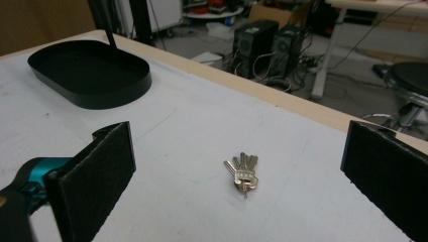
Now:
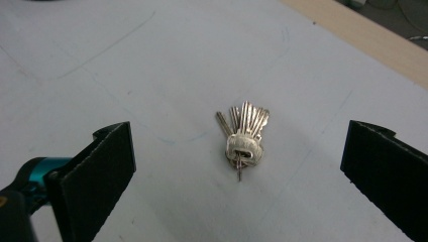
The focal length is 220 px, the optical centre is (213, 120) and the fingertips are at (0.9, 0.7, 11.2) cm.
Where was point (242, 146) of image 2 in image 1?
[244, 176]
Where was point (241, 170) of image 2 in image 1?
[246, 192]
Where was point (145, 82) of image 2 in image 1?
[175, 148]
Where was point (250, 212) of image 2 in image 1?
[257, 218]
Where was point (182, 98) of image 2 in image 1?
[200, 155]
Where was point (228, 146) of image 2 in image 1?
[235, 178]
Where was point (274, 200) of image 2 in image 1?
[271, 209]
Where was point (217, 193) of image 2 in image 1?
[232, 208]
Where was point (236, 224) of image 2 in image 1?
[249, 227]
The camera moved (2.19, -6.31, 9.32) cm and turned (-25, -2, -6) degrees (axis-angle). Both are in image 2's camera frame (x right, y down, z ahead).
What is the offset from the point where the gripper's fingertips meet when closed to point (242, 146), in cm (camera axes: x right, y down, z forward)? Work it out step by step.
Same point in image 1: (244, 176)
Lens distortion: small
With the camera's turn undone = (244, 176) rotated by (25, 2, 6) degrees = (250, 82)
Disparity in y = 82 - 146 = -64 px
Pixels from centre = 82 - 120 = -38 px
Depth = (focal length * move down - pixels from centre * move ahead) / disparity = (220 * (-6.31) - (-38) * 9.32) / (-64) = (-1388.2 - (-354.16)) / (-64) = -1034.04 / (-64) = 16.2 cm
Right of the camera = (x - centre x) * depth / focal length = (242 - 213) * 16.2 / 220 = 2.1 cm
Down from the camera = (y - centre y) * depth / focal length = (146 - 120) * 16.2 / 220 = 1.9 cm
From the fingertips = (right, down, depth) - fingertips = (2.1, 1.9, 16.2) - (0.9, 0.7, 11.2) = (1.2, 1.2, 5.0) cm
Would closing now pinch that exact spot? no
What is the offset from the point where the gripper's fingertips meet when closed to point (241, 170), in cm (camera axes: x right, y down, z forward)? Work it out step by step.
Same point in image 1: (246, 192)
Lens distortion: small
With the camera's turn undone = (246, 192) rotated by (25, 2, 6) degrees = (250, 97)
Disparity in y = 97 - 170 = -73 px
Pixels from centre = 97 - 120 = -23 px
Depth = (focal length * move down - pixels from centre * move ahead) / disparity = (220 * (-6.31) - (-23) * 9.32) / (-73) = (-1388.2 - (-214.36)) / (-73) = -1173.84 / (-73) = 16.1 cm
Right of the camera = (x - centre x) * depth / focal length = (241 - 213) * 16.1 / 220 = 2.0 cm
Down from the camera = (y - centre y) * depth / focal length = (170 - 120) * 16.1 / 220 = 3.7 cm
From the fingertips = (right, down, depth) - fingertips = (2.0, 3.7, 16.1) - (0.9, 0.7, 11.2) = (1.1, 3.0, 4.9) cm
Would closing now pinch that exact spot? no
